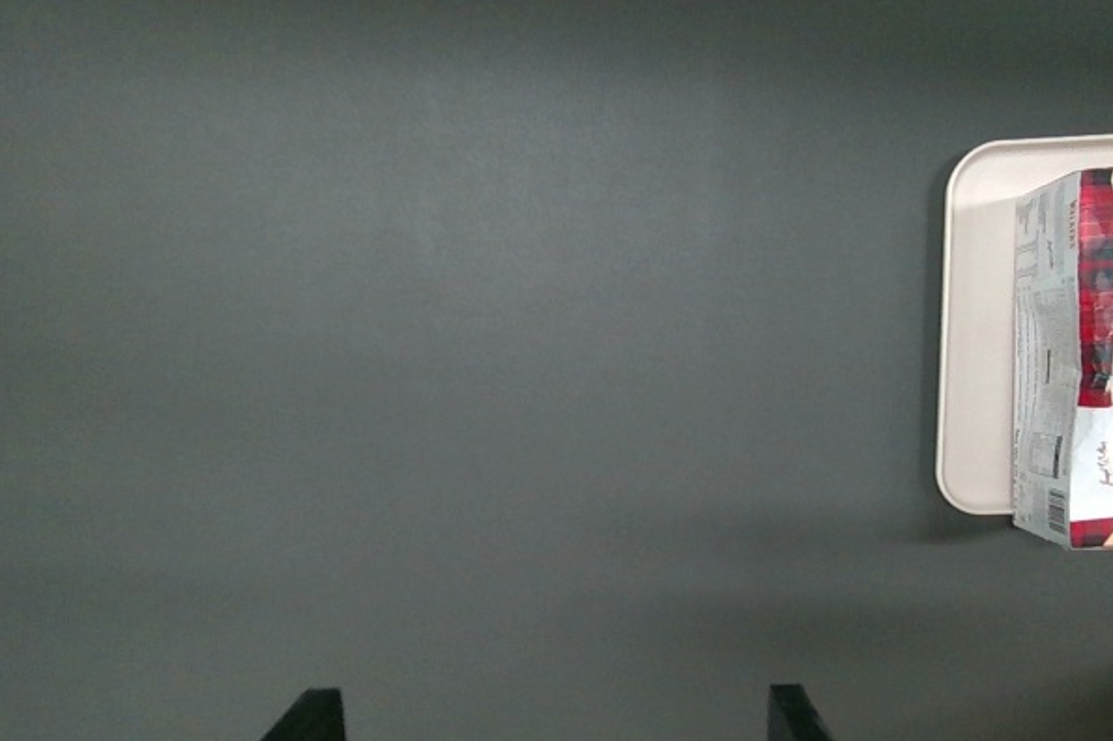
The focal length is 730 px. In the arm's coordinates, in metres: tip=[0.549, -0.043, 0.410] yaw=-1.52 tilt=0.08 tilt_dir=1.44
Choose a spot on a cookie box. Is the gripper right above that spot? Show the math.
Cookie box: pixel (1076, 532)
Where the gripper would land: (624, 446)
Gap right in the picture ≈ 0.299 m
Gap up in the picture ≈ -0.046 m
Picture right, in the arm's axes = (cos(yaw), sin(yaw)) = (cos(-1.52), sin(-1.52)) = (0.051, -0.999)
Picture up, in the arm's axes = (-sin(yaw), cos(yaw)) = (0.999, 0.051)
Move = gap right · picture right + gap up · picture up = 0.299 · (0.051, -0.999) + (-0.046) · (0.999, 0.051) = (-0.031, -0.301) m
Goal = tip + move = (0.549, -0.043) + (-0.031, -0.301) = (0.518, -0.344) m
Distance to move = √((-0.031)² + (-0.301)²) = 0.303 m
Lined up (within 0.02 m)? 0.303 ≥ 0.02, so no
